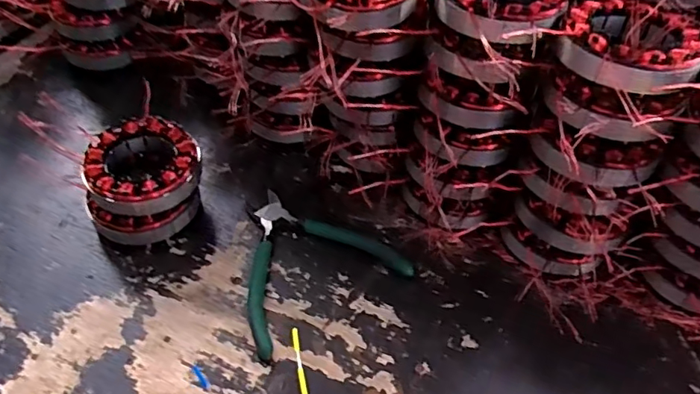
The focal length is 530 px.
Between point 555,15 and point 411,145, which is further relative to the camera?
point 411,145

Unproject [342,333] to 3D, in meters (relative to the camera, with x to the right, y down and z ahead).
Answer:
(-0.005, 0.101, 0.393)

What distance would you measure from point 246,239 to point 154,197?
0.083 metres

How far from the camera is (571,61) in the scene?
0.341 metres

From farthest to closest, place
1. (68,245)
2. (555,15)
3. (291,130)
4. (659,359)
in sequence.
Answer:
(291,130) → (68,245) → (659,359) → (555,15)

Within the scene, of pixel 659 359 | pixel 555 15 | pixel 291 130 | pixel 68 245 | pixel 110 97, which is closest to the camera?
pixel 555 15

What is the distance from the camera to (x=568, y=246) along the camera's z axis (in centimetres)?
39.8

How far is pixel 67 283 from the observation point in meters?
0.406

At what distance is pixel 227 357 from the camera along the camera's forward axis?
37.5cm

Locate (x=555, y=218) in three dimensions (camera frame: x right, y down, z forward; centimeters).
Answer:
(15.2, 1.6, 39.4)

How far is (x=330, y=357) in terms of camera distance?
14.94 inches

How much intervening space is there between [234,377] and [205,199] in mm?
169

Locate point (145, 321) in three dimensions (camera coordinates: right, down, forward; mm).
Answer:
(-151, 91, 392)

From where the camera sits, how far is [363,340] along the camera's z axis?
0.391 meters

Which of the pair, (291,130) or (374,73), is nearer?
(374,73)

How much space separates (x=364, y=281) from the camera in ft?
1.389

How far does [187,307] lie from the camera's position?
1.318 feet

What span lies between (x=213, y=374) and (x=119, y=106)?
1.056 feet

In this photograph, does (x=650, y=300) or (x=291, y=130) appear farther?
(x=291, y=130)

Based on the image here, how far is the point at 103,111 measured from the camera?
55.6 cm

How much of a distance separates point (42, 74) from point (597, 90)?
1.760 feet

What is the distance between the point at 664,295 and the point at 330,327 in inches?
10.14

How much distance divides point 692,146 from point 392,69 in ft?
0.690
